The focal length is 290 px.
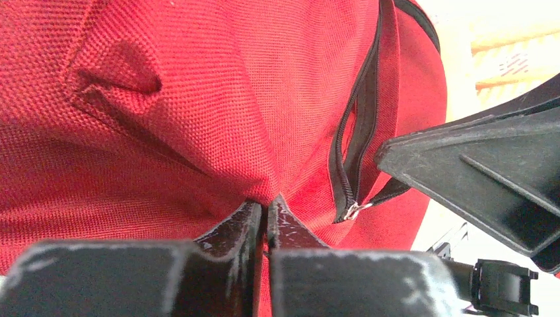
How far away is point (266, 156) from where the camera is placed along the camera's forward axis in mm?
126

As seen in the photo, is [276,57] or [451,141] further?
[276,57]

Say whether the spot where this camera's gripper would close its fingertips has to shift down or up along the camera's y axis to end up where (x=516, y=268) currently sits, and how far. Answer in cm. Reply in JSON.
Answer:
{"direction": "down", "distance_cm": 14.7}

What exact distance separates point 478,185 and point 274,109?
103 mm

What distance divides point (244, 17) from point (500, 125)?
119mm

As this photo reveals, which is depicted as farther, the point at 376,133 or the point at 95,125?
the point at 376,133

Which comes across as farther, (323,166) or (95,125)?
(323,166)

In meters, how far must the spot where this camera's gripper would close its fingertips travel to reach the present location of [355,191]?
0.073

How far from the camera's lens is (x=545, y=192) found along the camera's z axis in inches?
4.84

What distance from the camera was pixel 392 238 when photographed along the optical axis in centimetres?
23.8

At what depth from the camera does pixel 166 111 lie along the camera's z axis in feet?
0.310

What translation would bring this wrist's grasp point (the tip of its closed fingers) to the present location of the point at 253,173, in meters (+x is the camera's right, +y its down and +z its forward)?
(-0.005, -0.012, -0.028)

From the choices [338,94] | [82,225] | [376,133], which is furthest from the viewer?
[376,133]

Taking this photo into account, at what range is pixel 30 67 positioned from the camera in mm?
83

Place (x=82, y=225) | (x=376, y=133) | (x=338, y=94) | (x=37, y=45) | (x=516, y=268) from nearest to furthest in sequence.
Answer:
1. (x=37, y=45)
2. (x=82, y=225)
3. (x=338, y=94)
4. (x=376, y=133)
5. (x=516, y=268)

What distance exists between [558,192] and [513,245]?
2.9 centimetres

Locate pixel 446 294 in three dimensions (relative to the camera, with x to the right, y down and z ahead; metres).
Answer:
(0.018, 0.015, 0.031)

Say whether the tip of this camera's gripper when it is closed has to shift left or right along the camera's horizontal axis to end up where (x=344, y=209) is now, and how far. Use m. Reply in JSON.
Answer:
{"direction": "right", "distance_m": 0.049}

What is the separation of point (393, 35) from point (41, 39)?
0.719ft

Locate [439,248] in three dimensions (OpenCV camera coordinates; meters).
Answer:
(0.322, 0.177, 0.567)

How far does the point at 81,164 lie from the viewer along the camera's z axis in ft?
0.354

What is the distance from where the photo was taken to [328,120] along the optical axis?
184 mm

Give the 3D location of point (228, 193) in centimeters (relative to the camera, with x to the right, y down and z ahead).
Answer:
(-2.3, 1.6, 13.3)

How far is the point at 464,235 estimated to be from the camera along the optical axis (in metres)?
0.710

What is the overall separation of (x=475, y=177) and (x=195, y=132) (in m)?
0.124

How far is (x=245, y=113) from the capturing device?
11.6 cm

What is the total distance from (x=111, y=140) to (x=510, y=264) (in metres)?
0.563
